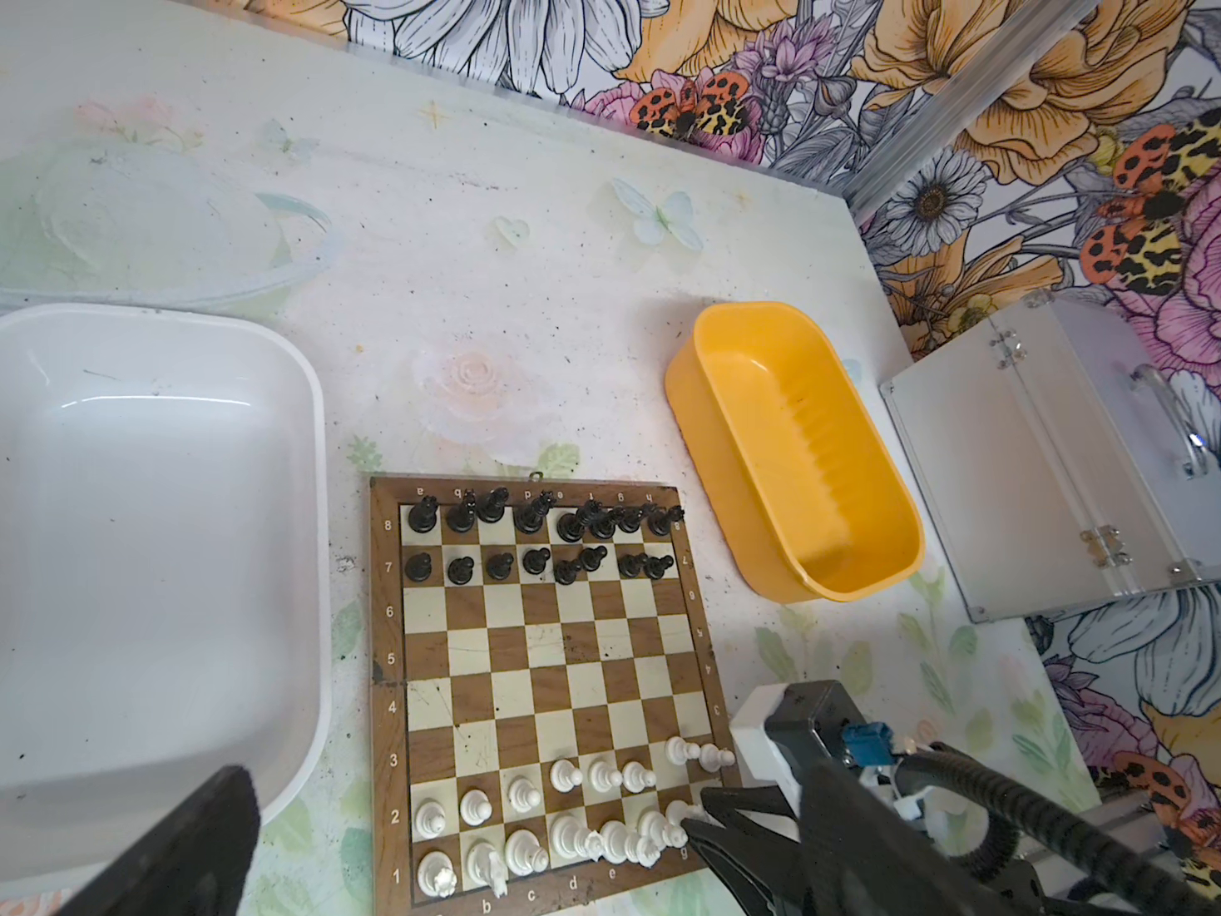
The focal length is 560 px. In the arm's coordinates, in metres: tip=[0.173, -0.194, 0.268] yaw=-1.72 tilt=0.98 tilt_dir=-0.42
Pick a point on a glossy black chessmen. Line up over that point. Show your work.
Glossy black chessmen: at (422, 517)
Where the gripper would land: (352, 790)
Gap right in the picture ≈ 0.020 m
Gap up in the picture ≈ 0.143 m
Picture right, in the arm's axes = (cos(yaw), sin(yaw)) = (cos(-1.72), sin(-1.72)) = (-0.149, -0.989)
Picture up, in the arm's axes = (-sin(yaw), cos(yaw)) = (0.989, -0.149)
Move = gap right × picture right + gap up × picture up = 0.020 × (-0.149, -0.989) + 0.143 × (0.989, -0.149) = (0.138, -0.041) m
Target = tip + move = (0.173, -0.194) + (0.138, -0.041) = (0.311, -0.235) m
Distance to move = √(0.138² + (-0.041)²) = 0.144 m
Lined up before moving (within 0.02 m)? 0.144 ≥ 0.02, so no
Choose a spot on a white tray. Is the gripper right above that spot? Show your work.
White tray: at (100, 646)
Where the gripper would land: (352, 790)
Gap right in the picture ≈ -0.133 m
Gap up in the picture ≈ 0.063 m
Picture right, in the arm's axes = (cos(yaw), sin(yaw)) = (cos(-1.72), sin(-1.72)) = (-0.149, -0.989)
Picture up, in the arm's axes = (-sin(yaw), cos(yaw)) = (0.989, -0.149)
Move = gap right × picture right + gap up × picture up = -0.133 × (-0.149, -0.989) + 0.063 × (0.989, -0.149) = (0.082, 0.122) m
Target = tip + move = (0.173, -0.194) + (0.082, 0.122) = (0.255, -0.072) m
Distance to move = √(0.082² + 0.122²) = 0.147 m
Lined up (within 0.02 m)? 0.147 ≥ 0.02, so no
